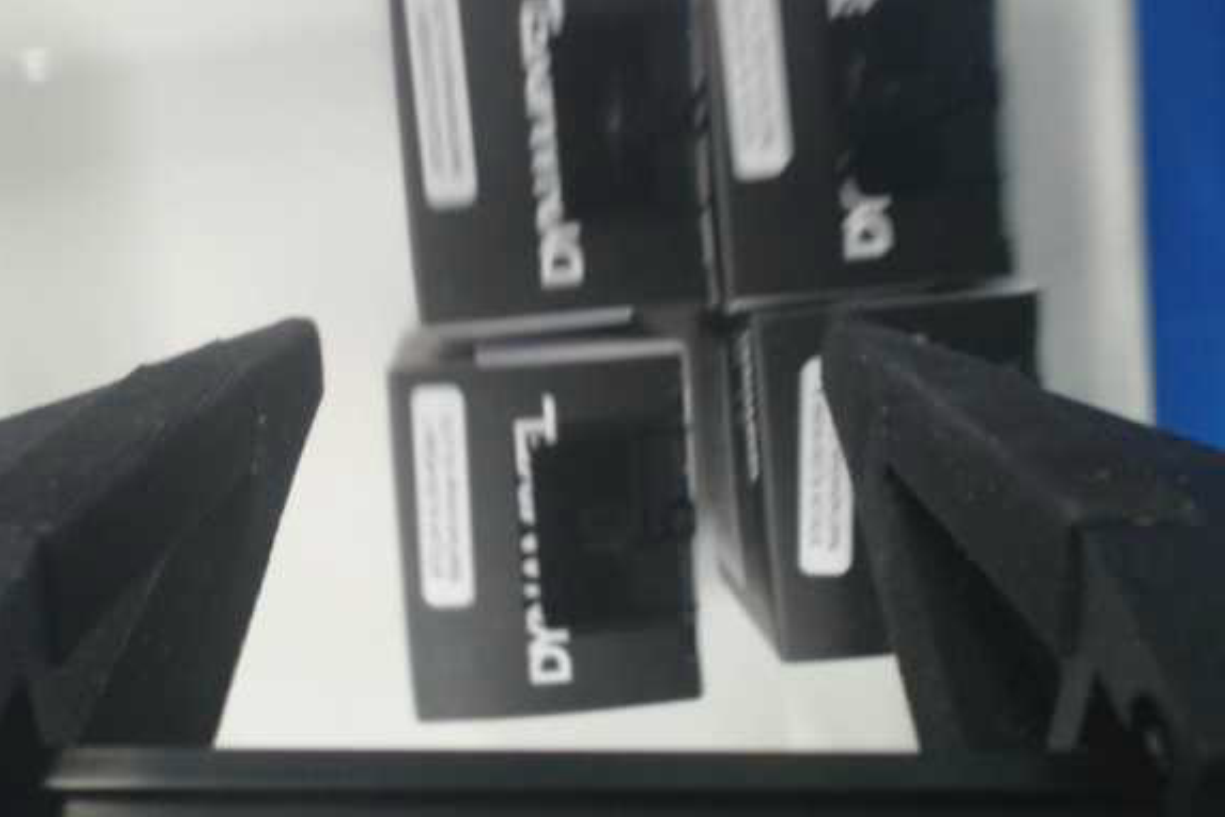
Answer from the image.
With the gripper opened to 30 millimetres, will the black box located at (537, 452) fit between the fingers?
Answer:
No
